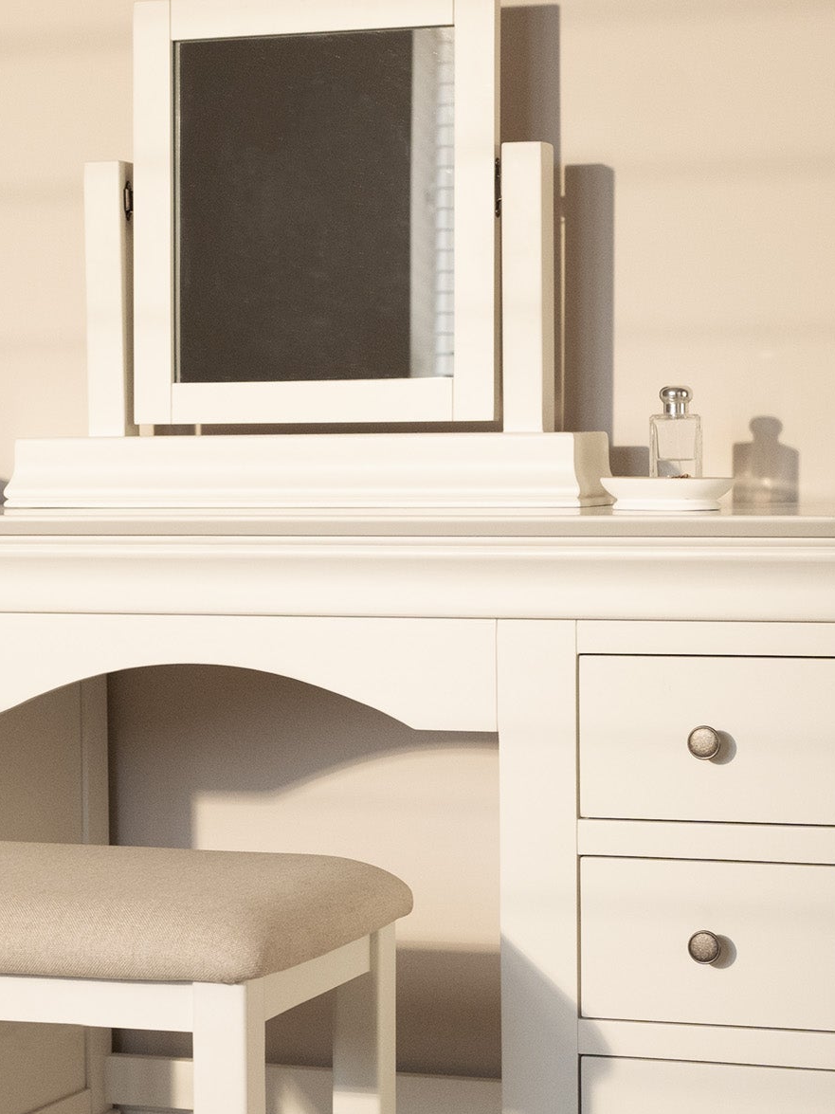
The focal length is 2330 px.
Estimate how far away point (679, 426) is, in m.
2.33
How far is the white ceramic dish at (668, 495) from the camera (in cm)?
214.6
